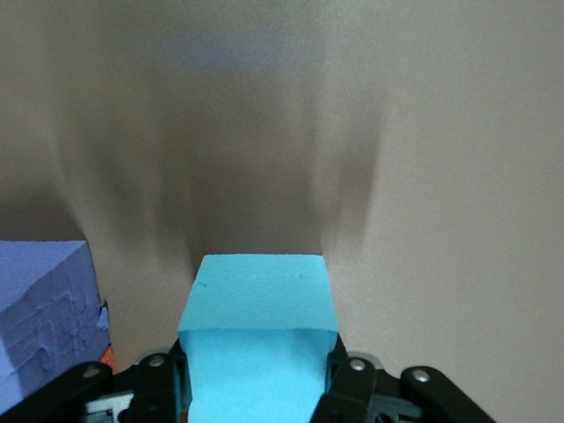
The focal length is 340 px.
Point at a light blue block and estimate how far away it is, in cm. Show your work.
Pixel: (257, 328)
Edges: (180, 338), (336, 338)
Size in the image = 336 - 180 = 156 px
Actual size ≈ 5.6 cm
Distance from the camera = focal length × actual size / size in the image = 340 × 5.6 / 156 = 12.2 cm
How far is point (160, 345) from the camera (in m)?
0.189
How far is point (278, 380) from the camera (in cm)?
12.9
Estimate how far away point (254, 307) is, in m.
0.131
